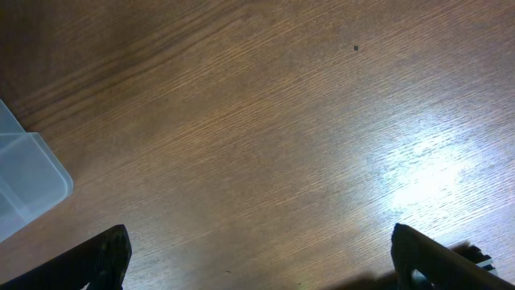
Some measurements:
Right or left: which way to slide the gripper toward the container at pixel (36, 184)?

left

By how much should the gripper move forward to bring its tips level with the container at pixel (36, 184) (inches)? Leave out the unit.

6.4

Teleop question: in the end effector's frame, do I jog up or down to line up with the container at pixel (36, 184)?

down

